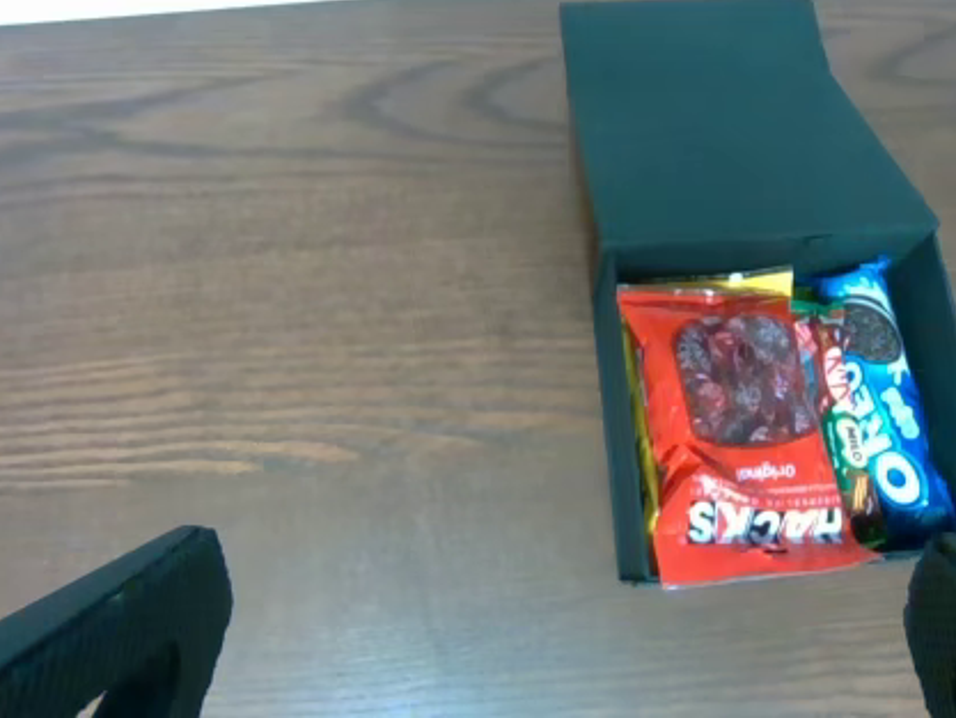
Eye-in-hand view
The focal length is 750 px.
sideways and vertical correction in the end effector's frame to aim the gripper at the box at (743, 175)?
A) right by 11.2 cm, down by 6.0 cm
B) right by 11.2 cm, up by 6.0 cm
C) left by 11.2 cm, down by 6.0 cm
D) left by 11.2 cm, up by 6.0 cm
A)
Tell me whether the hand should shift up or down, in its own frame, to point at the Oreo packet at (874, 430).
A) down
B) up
A)
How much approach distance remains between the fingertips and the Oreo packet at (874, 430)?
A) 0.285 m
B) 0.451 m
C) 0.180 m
A)
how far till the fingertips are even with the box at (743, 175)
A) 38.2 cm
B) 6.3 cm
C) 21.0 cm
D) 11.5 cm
A)
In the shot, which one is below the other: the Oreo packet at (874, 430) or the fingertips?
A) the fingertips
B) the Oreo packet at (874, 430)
A)
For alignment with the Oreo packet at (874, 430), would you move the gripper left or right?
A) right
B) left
A)
